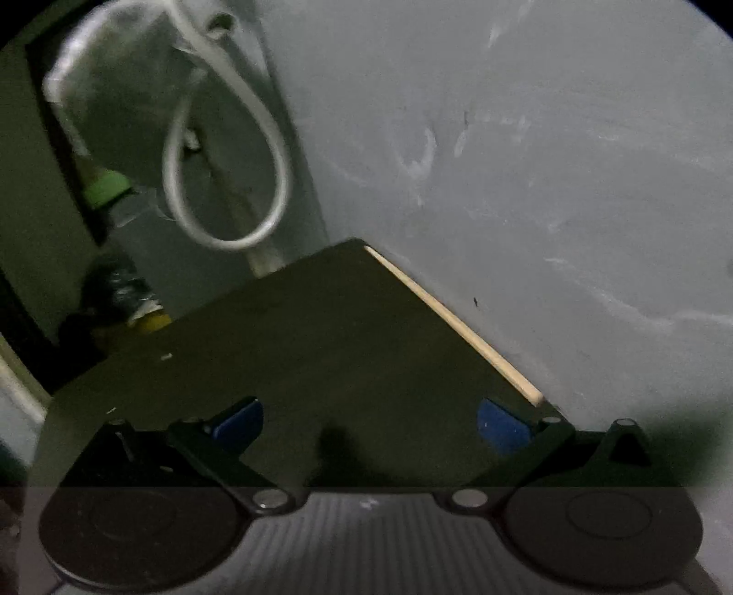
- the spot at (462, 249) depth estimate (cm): 19.7
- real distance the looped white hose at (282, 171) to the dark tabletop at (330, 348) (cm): 32.5
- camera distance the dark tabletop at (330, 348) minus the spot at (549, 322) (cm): 9.1
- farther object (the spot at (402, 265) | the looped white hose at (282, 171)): looped white hose at (282, 171)
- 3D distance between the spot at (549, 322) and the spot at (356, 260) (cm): 21.3
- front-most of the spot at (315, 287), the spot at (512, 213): spot at (512, 213)
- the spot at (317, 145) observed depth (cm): 36.8
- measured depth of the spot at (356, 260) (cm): 32.8
